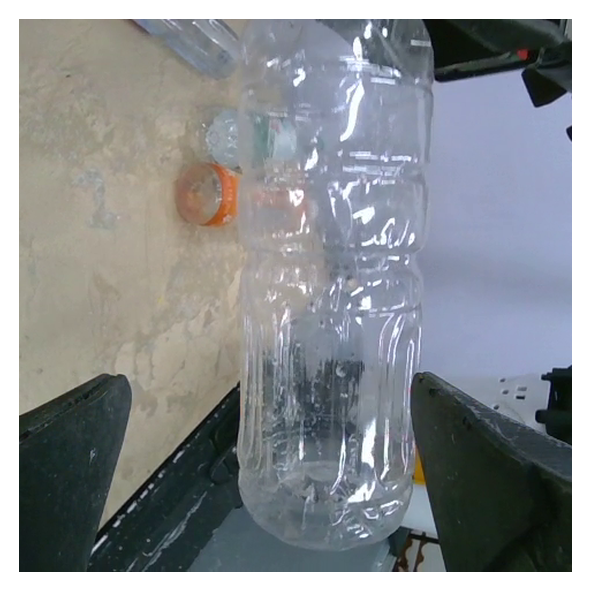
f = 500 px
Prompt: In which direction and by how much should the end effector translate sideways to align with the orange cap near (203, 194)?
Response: 8.4 centimeters left

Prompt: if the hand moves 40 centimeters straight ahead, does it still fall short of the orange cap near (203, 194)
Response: no

